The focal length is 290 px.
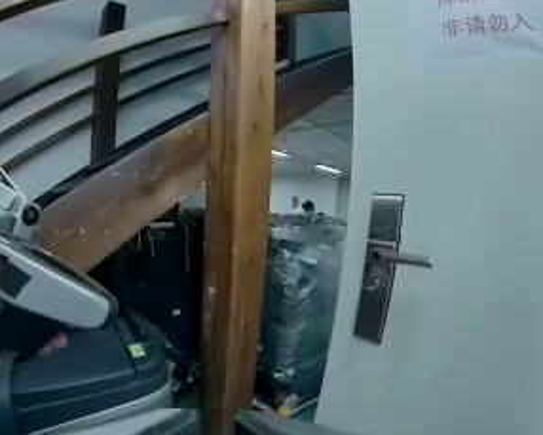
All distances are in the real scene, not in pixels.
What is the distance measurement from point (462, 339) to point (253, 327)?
602 mm

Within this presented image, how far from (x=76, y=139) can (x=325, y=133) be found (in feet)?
9.21

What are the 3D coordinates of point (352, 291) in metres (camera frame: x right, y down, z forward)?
(0.192, 0.167, 0.656)

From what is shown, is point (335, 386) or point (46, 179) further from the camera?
point (46, 179)

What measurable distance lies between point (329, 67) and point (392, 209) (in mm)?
1134

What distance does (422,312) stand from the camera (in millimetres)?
548

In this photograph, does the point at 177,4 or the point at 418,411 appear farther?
the point at 177,4

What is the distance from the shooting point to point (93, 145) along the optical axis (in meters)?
1.63

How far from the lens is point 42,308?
0.451 feet

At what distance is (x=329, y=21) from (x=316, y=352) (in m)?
3.02

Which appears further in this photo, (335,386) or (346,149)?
(346,149)

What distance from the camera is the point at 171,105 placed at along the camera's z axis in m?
2.10

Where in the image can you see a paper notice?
(486, 12)

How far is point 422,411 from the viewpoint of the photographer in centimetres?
50.8

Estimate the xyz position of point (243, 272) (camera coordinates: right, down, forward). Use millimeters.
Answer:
(-79, 162, 835)

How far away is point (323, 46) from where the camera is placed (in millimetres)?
2844

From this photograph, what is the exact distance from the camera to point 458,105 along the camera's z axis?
1.716 feet

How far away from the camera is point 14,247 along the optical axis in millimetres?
141
